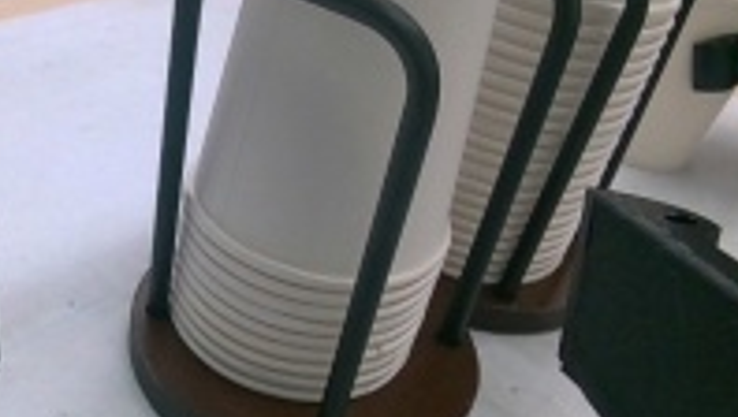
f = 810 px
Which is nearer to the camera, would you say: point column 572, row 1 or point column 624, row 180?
point column 572, row 1
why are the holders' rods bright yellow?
they aren't, they're dark, close to black
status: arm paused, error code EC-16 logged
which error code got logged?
EC-16
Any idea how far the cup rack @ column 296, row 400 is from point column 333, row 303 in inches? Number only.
1.4
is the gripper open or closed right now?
i can't tell, since only part of what looks like the gripper is in view.
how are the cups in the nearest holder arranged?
stacked upside down
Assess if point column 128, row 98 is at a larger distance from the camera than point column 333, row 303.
yes
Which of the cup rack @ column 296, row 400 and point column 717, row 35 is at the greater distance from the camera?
point column 717, row 35
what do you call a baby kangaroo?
a joey
